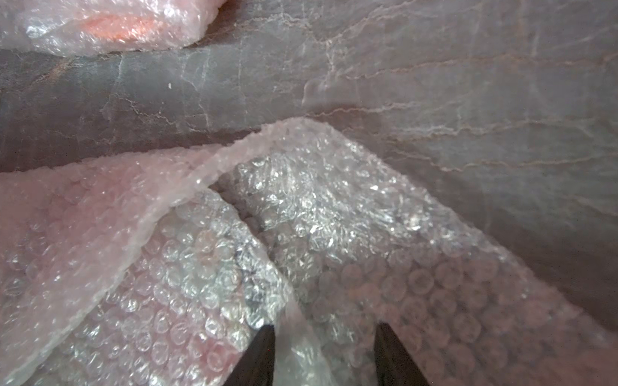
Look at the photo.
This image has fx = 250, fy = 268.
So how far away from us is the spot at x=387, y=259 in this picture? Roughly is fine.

Roughly 10 cm.

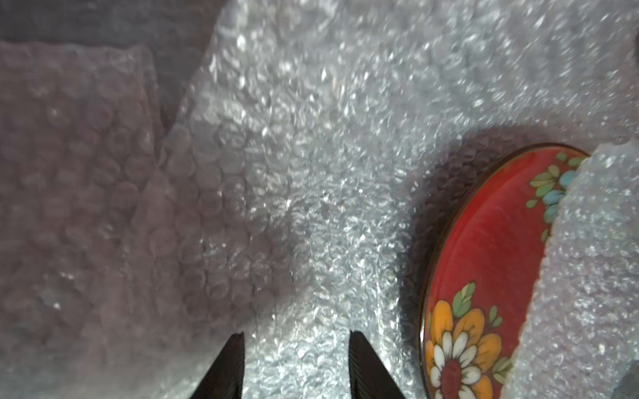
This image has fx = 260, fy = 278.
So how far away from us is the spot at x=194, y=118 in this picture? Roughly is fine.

Roughly 10 cm.

